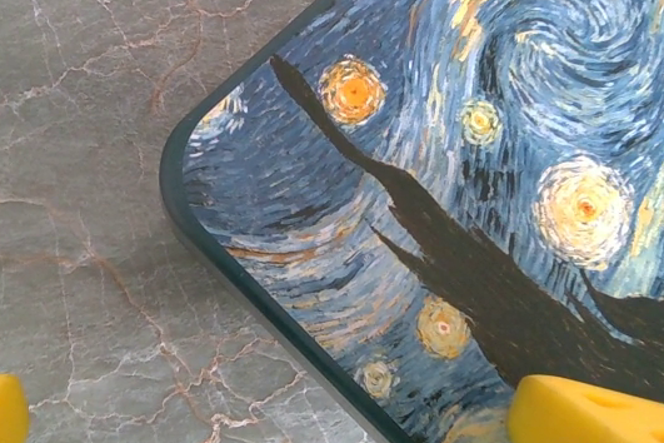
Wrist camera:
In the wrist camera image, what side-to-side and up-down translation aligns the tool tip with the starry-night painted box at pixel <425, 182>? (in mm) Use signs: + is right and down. (30, -37)
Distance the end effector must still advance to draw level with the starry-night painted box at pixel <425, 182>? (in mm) 20
